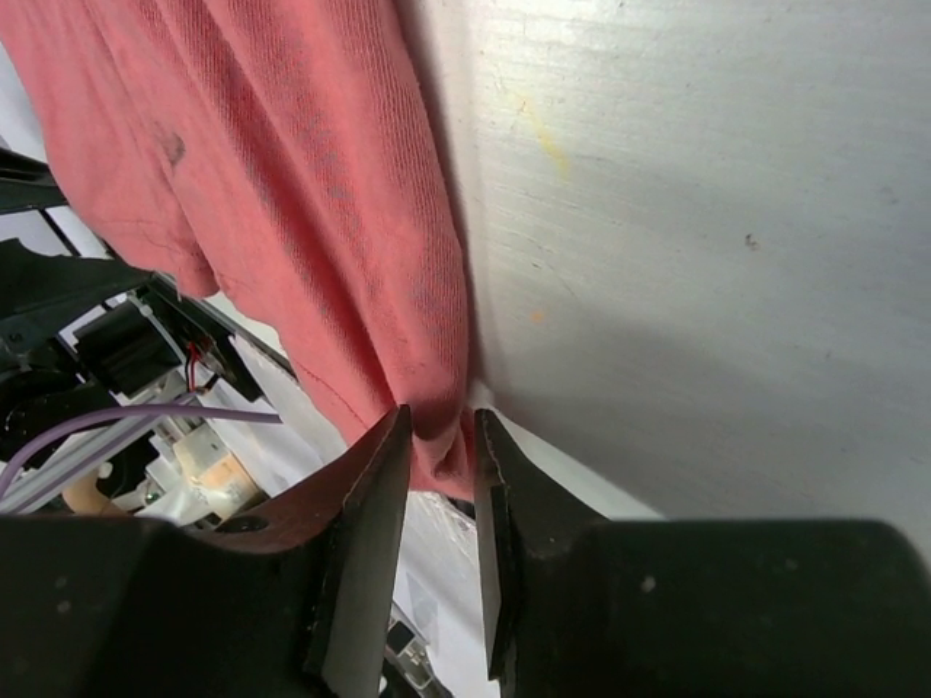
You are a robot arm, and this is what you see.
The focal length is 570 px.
1. Along the approach direction, how far is the fabric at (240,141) past the fingertips in centimetres?
4.4
2. Which way should the end effector shift to line up with the fabric, left or right?
left
